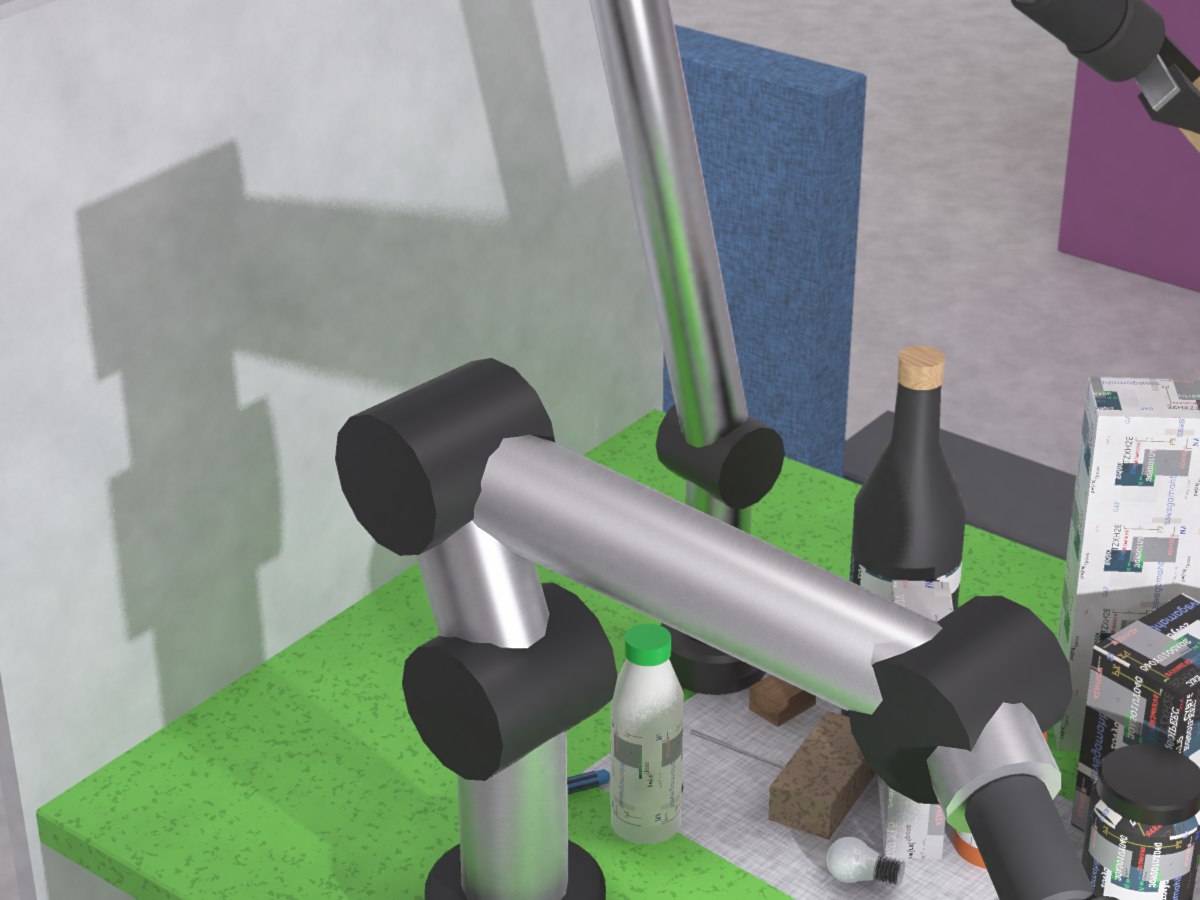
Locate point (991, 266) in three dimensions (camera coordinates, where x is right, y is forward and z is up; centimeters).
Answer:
(71.3, 422.0, 33.4)

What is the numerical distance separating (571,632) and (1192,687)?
402mm

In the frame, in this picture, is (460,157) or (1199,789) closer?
(1199,789)

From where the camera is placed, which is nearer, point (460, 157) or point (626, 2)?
point (626, 2)

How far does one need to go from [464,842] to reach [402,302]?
47.0cm

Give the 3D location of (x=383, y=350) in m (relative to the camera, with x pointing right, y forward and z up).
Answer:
(-0.162, 1.738, 0.075)

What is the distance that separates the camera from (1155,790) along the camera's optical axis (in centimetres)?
141.1

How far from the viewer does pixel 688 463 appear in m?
1.622

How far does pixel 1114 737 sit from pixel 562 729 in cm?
38.3

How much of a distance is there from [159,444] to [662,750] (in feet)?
1.309

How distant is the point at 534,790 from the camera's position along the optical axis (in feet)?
4.579

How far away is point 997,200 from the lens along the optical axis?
447.3 cm

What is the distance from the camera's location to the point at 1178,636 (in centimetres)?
150.7

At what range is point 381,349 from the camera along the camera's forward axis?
1.736 meters

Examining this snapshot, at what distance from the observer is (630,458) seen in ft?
6.561

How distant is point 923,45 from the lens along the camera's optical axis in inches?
204.98

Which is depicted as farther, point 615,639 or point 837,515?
point 837,515
